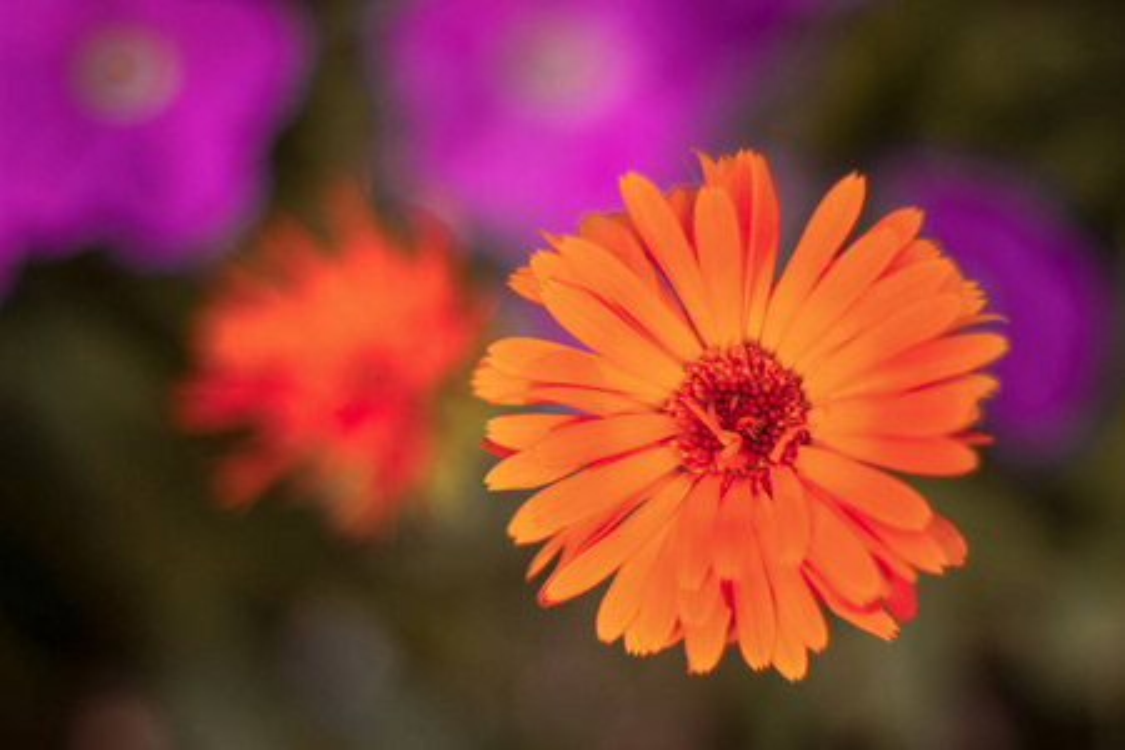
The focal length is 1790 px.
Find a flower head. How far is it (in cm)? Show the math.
Location: (741, 418)
Edge pixels: (541, 593), (941, 253)
Size in pixels = √((941 - 541)² + (593 - 253)²) = 525 px
Real size ≈ 5.7 cm
Depth = focal length · real size / size in pixels = 1790 · 5.7 / 525 = 19.4 cm
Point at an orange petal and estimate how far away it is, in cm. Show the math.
Location: (578, 448)
Edge pixels: (486, 481), (671, 418)
Size in pixels = √((671 - 486)² + (481 - 418)²) = 195 px
Real size ≈ 2.1 cm
Depth = focal length · real size / size in pixels = 1790 · 2.1 / 195 = 19.3 cm
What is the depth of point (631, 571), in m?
0.194
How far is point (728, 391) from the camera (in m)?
0.207
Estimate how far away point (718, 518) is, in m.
0.194
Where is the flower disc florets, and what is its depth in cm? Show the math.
Location: (738, 413)
Edge pixels: (676, 441), (801, 391)
Size in pixels = √((801 - 676)² + (441 - 391)²) = 135 px
Real size ≈ 1.5 cm
Depth = focal length · real size / size in pixels = 1790 · 1.5 / 135 = 19.9 cm
